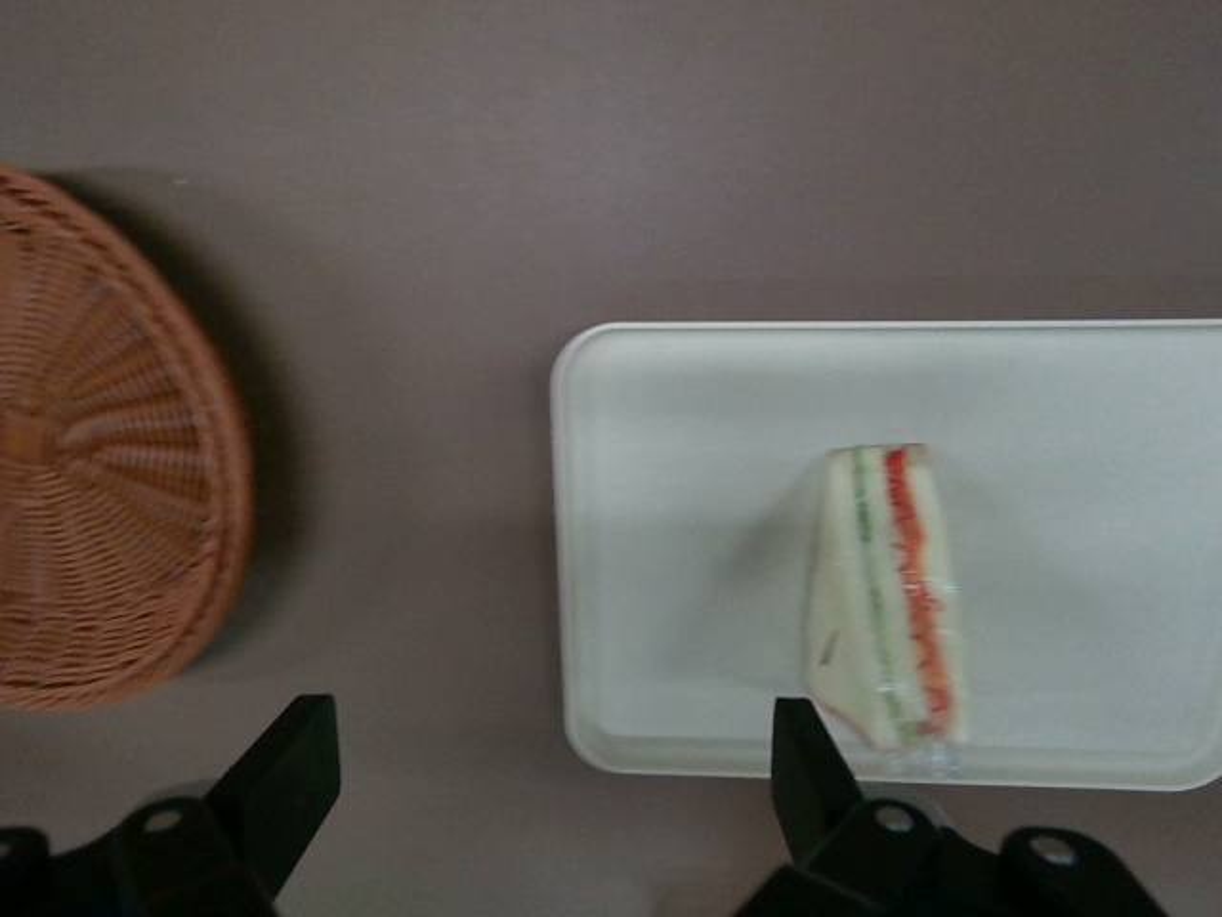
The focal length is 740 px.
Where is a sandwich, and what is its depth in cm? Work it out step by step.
Position in the image: (888, 595)
Edge pixels: (866, 448), (890, 748)
Apparent size = sqrt((890 - 866)**2 + (748 - 448)**2) = 301 px
Real size ~ 14.6 cm
Depth = focal length * real size / apparent size = 740 * 14.6 / 301 = 35.9 cm
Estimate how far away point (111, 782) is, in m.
0.489
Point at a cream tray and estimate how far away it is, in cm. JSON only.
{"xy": [688, 537], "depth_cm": 40.7}
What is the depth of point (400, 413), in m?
0.399
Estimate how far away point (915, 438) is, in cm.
38.1
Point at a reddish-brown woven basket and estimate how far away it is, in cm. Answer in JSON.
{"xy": [96, 459], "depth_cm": 40.6}
